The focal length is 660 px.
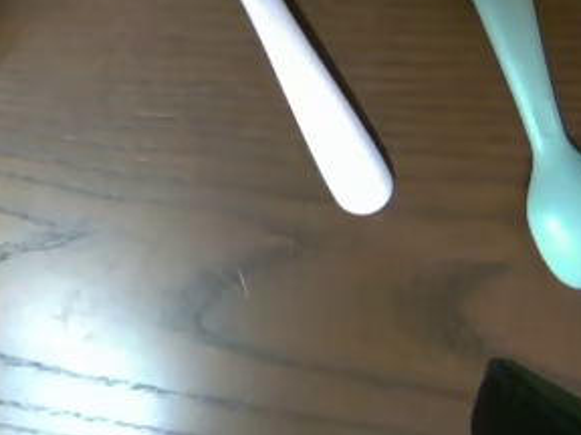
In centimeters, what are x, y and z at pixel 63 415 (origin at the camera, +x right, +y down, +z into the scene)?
(-9.6, 8.5, 27.1)

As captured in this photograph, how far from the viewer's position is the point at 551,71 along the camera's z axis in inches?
10.15

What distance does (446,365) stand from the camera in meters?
0.282

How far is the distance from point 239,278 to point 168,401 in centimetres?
6.1

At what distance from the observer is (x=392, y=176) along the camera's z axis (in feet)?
0.852

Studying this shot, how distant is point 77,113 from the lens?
0.794 ft

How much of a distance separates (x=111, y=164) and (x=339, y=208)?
3.53 inches

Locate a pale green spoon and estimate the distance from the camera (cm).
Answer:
[531, 69], 25.3 cm

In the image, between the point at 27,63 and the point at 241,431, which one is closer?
the point at 27,63

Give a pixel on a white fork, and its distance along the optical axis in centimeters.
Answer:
(269,9), 23.6 centimeters

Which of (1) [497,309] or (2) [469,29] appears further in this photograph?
(1) [497,309]

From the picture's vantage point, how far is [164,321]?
0.266 metres

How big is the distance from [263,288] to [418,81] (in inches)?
3.88

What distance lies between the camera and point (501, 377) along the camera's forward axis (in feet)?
0.324

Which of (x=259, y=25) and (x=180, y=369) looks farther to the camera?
(x=180, y=369)

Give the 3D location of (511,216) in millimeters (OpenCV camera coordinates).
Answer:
(81, -1, 270)

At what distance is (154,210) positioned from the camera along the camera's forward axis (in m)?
0.254

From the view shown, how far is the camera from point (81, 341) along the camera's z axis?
0.866ft

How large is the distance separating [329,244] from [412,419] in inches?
3.18
